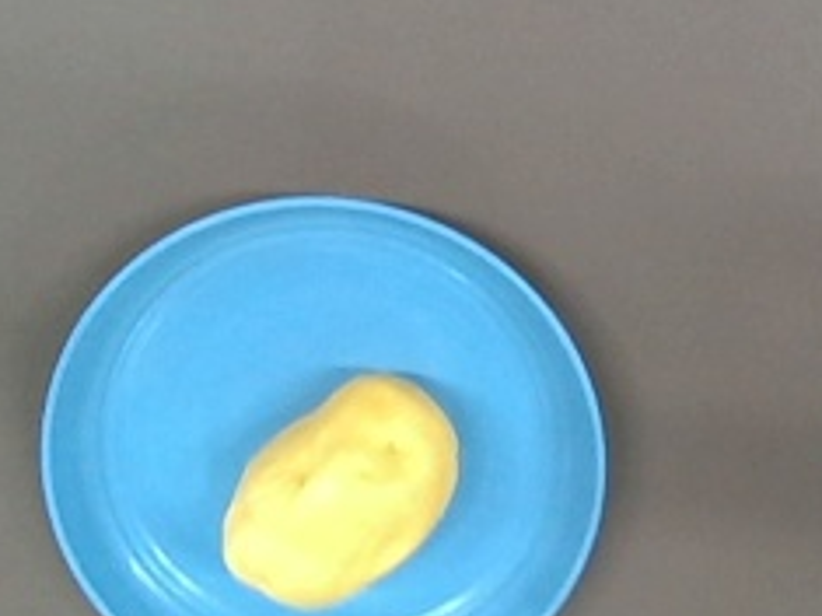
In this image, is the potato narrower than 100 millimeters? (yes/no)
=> yes
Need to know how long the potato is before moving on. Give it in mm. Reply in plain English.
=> Around 88 millimeters long.
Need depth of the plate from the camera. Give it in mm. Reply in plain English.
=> 491 millimeters.
